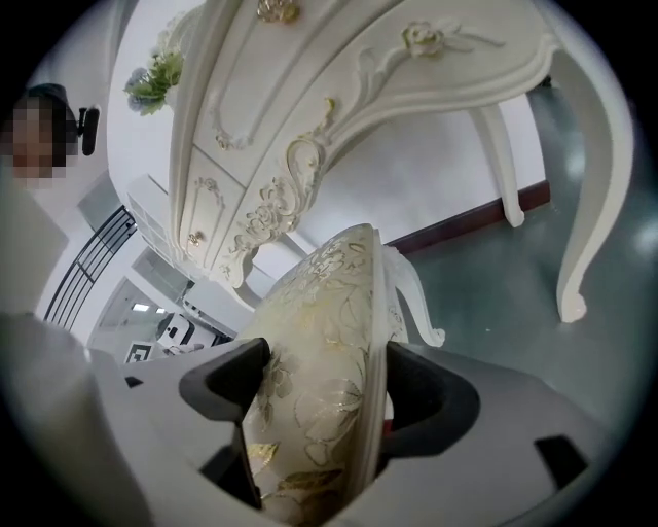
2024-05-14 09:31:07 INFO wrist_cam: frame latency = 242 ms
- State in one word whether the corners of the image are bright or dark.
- Dark
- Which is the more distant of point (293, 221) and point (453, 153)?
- Point (453, 153).
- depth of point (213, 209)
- 0.237 meters.
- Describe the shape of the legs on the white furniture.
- Curved, with scrolled feet
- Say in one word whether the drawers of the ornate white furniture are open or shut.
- Shut
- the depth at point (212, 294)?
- 1.035 meters.
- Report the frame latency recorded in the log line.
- The logged frame latency is 242 ms.
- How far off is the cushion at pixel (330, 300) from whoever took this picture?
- 0.091 meters.
